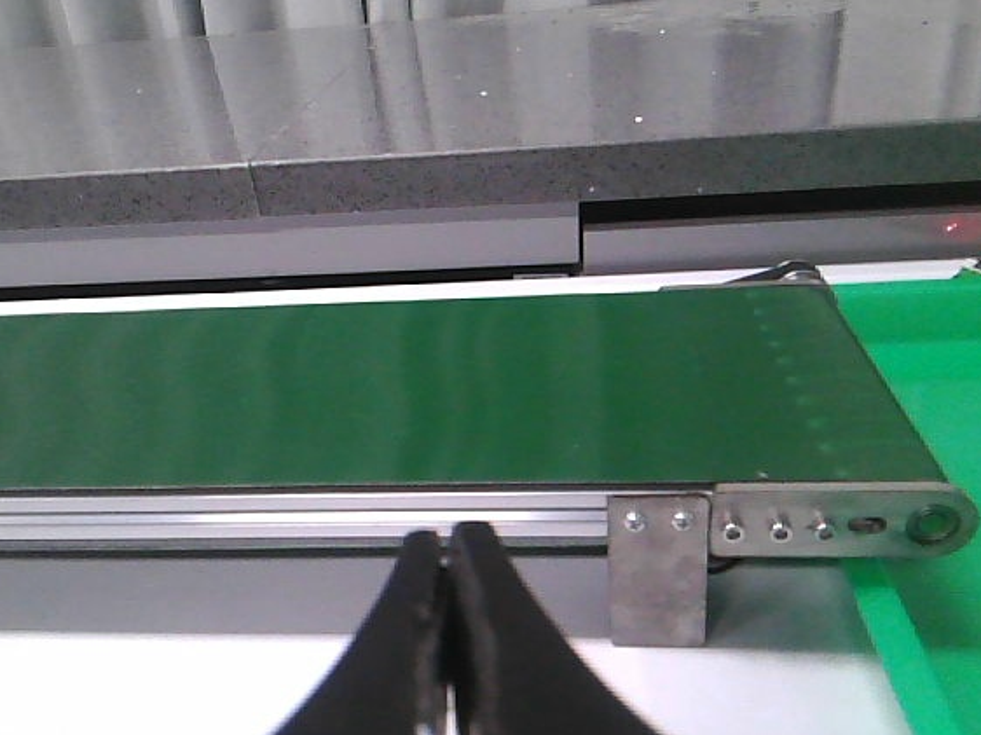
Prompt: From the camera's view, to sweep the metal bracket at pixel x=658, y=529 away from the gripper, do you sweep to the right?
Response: yes

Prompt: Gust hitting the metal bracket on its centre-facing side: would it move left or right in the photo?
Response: right

